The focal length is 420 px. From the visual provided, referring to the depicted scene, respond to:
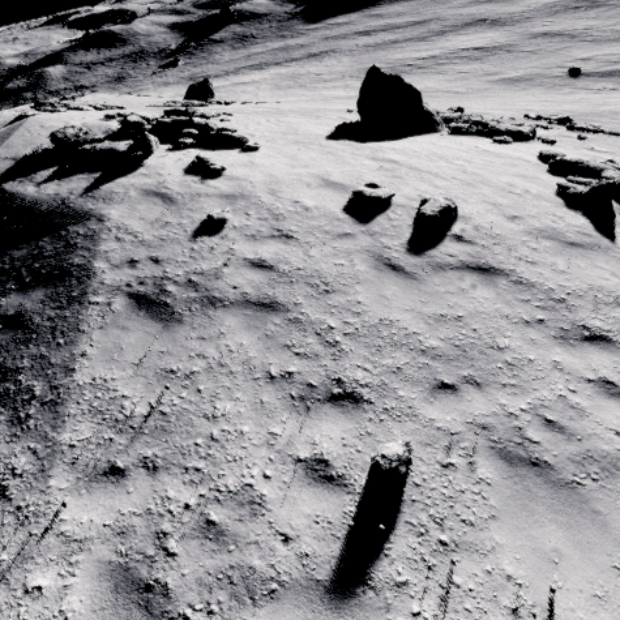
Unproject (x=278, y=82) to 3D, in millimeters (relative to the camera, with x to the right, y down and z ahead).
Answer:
(-4001, -29615, 52525)

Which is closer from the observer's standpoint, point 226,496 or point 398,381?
point 226,496

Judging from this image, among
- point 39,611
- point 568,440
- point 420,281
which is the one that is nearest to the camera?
point 39,611

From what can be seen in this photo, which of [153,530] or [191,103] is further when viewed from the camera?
[191,103]

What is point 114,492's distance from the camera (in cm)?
486

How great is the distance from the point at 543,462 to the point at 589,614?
1.43 meters

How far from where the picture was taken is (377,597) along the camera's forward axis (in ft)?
13.1

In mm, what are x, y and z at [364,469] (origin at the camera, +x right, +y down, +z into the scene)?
(644, 1802, 4905)

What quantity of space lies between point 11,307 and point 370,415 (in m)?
6.54

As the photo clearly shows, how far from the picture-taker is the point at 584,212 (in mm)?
9836

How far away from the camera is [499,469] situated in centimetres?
482

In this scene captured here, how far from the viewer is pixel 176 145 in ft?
42.9

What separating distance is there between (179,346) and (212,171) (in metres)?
6.43

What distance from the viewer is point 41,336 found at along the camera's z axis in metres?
6.89

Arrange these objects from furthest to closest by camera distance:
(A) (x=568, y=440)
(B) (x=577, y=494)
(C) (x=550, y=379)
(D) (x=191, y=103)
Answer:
(D) (x=191, y=103), (C) (x=550, y=379), (A) (x=568, y=440), (B) (x=577, y=494)

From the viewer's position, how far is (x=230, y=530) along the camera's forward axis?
450 centimetres

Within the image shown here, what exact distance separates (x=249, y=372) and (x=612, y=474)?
4603mm

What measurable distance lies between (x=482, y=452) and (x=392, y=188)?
24.0 ft

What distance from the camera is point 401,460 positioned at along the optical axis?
15.2ft

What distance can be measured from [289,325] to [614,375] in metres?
4.84

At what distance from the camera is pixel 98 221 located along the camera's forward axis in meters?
9.11

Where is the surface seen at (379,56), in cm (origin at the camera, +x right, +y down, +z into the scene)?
(1021, -3738, 5821)

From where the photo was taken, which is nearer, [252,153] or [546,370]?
[546,370]
